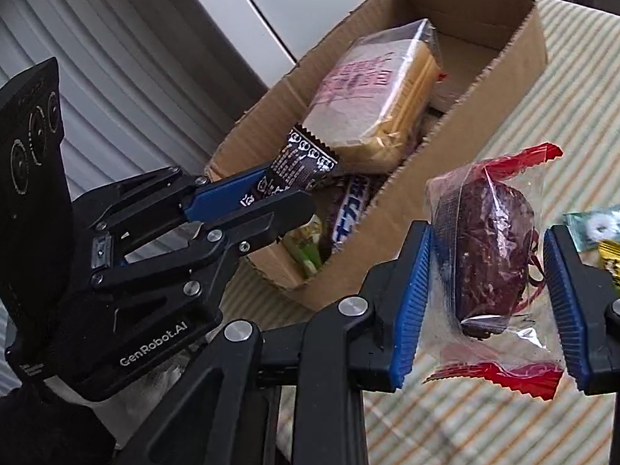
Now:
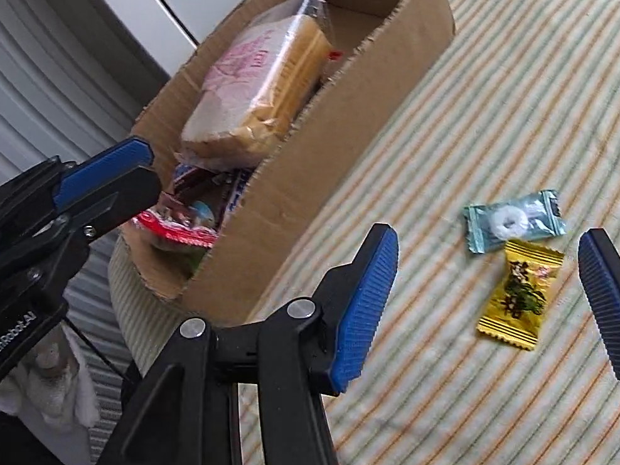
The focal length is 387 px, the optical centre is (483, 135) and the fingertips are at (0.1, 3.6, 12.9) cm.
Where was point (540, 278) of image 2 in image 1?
out of view
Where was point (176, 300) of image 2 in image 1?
[297, 289]
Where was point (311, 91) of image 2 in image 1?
[424, 108]
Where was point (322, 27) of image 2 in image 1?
[432, 51]
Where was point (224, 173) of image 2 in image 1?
[336, 177]
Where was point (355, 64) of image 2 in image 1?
[477, 89]
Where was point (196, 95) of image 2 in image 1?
[298, 104]
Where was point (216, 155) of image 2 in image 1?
[337, 160]
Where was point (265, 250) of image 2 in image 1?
[384, 247]
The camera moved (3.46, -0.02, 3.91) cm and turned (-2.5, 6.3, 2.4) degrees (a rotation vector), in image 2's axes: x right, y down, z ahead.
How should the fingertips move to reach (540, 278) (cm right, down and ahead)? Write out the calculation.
In image 1: out of view, so can't triangulate
Depth ≈ 16.8 cm
Right of the camera ≈ 2.6 cm
Down from the camera ≈ 6.6 cm
Offset = (right, down, depth) − fingertips = (2.6, 6.6, 16.8) − (0.1, 3.6, 12.9) = (2.5, 3.0, 3.9) cm
Would closing now pinch that exact spot? no
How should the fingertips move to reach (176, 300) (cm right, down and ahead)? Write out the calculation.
In image 1: (297, 289)
Lens distortion: too large to triangulate
Depth ≈ 12.9 cm
Right of the camera ≈ -14.8 cm
Down from the camera ≈ 8.0 cm
Offset = (right, down, depth) − fingertips = (-14.8, 8.0, 12.9) − (0.1, 3.6, 12.9) = (-14.9, 4.4, 0.0) cm
Would closing now pinch that exact spot? no
